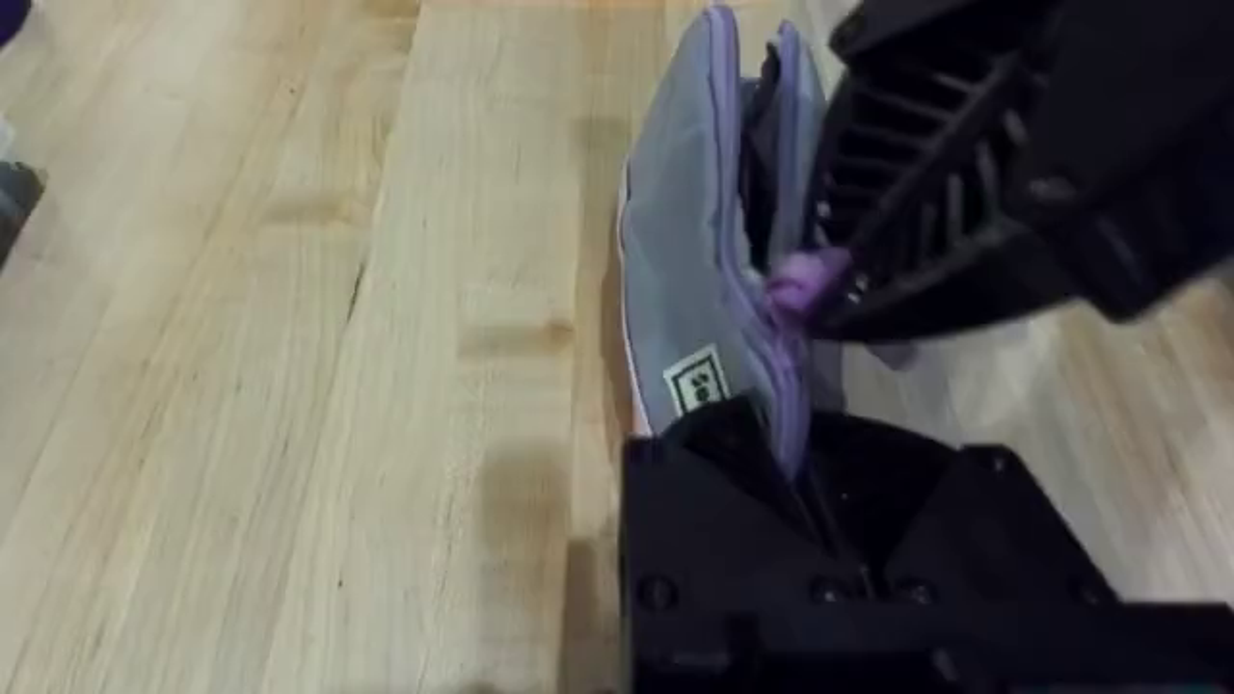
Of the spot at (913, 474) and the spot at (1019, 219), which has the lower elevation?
The spot at (913, 474)
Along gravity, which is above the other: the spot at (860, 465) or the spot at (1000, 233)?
The spot at (1000, 233)
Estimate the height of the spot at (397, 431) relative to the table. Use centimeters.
~0 centimeters
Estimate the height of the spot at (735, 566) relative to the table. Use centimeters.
~15 centimeters
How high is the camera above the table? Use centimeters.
~25 centimeters
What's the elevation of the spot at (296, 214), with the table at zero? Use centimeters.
~0 centimeters
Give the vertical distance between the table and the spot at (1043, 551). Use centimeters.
~15 centimeters
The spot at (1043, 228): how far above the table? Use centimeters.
~17 centimeters
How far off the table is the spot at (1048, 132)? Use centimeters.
~18 centimeters
